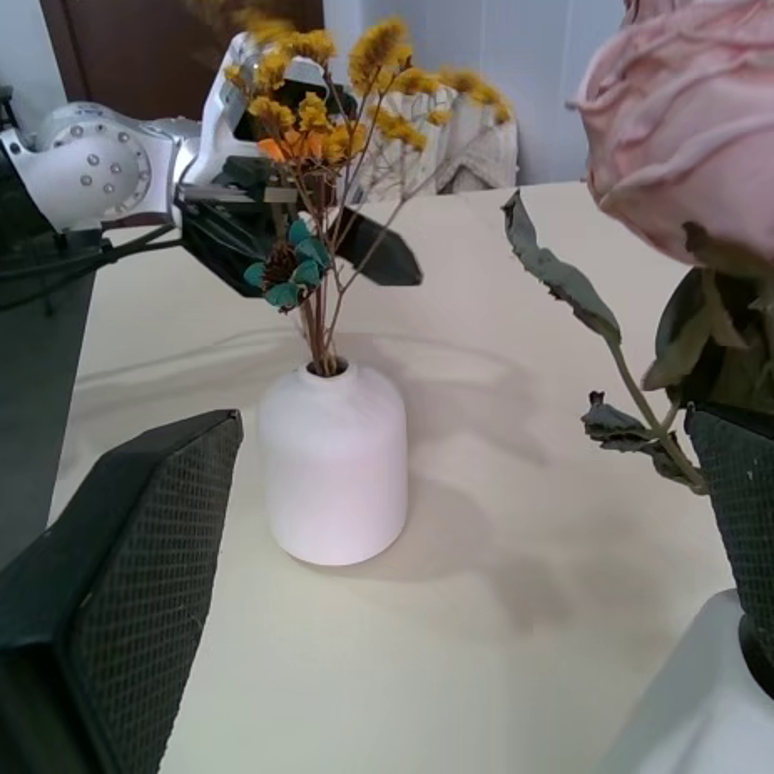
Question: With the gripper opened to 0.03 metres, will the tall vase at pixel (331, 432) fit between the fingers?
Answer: no

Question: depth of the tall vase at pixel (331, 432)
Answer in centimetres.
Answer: Around 30.3 centimetres.

